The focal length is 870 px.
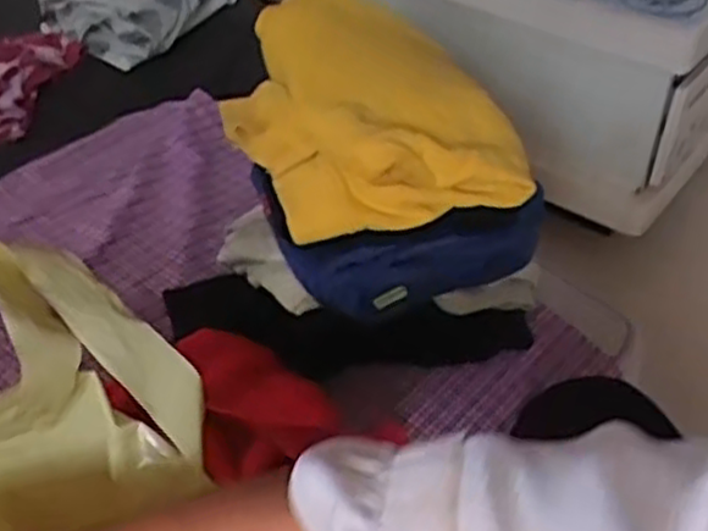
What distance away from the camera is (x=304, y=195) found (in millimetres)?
594

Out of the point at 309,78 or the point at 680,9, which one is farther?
the point at 680,9

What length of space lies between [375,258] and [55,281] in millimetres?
255

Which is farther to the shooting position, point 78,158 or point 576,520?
point 78,158

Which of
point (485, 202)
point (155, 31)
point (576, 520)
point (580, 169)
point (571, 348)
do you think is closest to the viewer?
point (576, 520)

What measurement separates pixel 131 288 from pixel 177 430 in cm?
39.5

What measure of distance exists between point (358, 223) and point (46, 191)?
448 millimetres

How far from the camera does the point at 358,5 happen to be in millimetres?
693

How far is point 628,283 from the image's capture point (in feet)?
4.993

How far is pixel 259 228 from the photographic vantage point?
0.677 m

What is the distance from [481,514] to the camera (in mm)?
276

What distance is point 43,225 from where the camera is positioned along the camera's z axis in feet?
2.749

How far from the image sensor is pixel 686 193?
138.5 centimetres

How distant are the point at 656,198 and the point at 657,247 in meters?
0.178

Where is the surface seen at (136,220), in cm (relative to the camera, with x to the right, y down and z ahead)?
(-20.6, -4.3, 82.0)

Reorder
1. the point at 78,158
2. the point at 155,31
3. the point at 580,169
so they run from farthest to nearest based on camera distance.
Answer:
1. the point at 580,169
2. the point at 155,31
3. the point at 78,158

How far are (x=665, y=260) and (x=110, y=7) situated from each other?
0.986 metres

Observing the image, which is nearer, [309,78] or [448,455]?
[448,455]

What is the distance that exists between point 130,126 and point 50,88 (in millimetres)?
132

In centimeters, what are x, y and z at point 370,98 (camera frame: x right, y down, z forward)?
(1.2, -11.8, 61.2)

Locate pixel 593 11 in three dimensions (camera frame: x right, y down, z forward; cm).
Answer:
(35.1, -37.2, 126.0)

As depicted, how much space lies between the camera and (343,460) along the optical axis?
0.300 meters

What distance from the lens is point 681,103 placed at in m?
1.198
